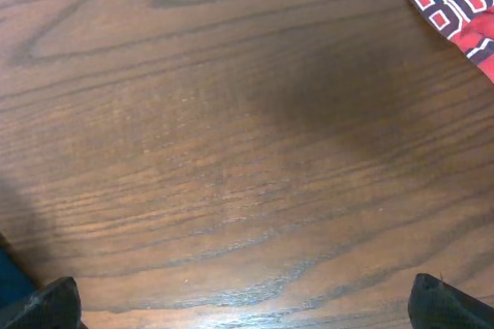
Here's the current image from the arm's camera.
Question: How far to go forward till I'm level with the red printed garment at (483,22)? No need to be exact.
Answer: 15 centimeters.

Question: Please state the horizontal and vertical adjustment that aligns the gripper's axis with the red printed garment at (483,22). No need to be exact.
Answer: 14 centimeters to the right and 7 centimeters up.

